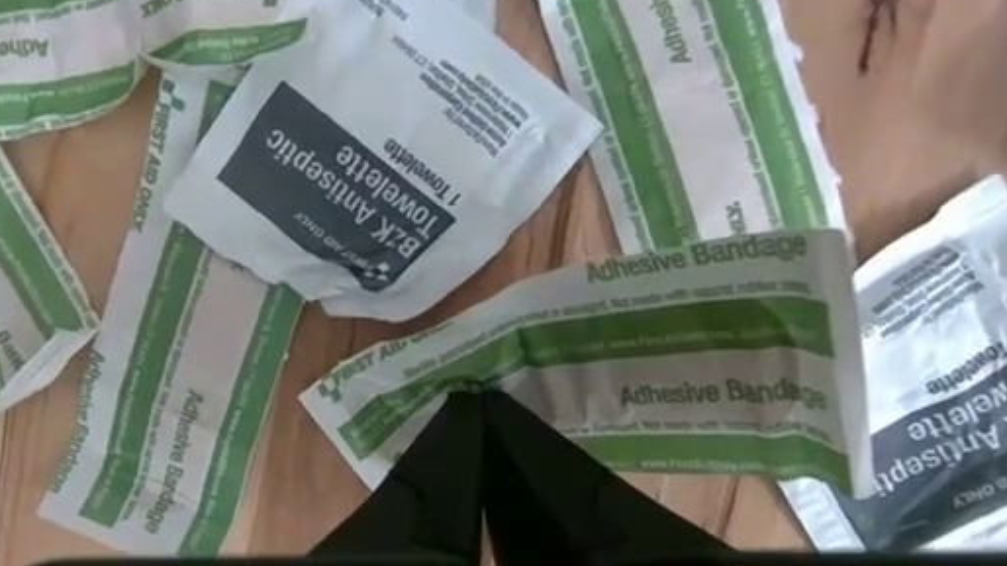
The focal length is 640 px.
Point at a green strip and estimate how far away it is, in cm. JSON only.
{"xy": [739, 16], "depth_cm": 8.1}
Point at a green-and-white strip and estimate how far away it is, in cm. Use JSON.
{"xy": [674, 49], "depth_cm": 8.2}
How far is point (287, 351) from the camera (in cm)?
9.3
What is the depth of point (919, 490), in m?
0.090
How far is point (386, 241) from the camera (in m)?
0.088
